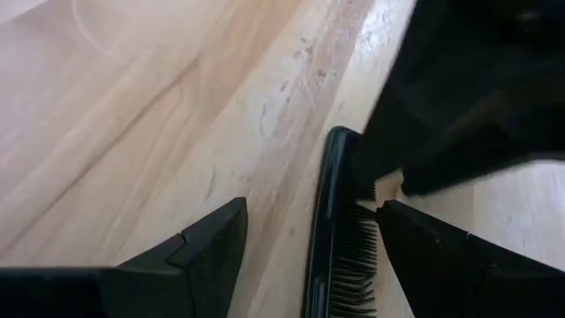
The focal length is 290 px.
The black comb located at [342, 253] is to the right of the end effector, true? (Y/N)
Y
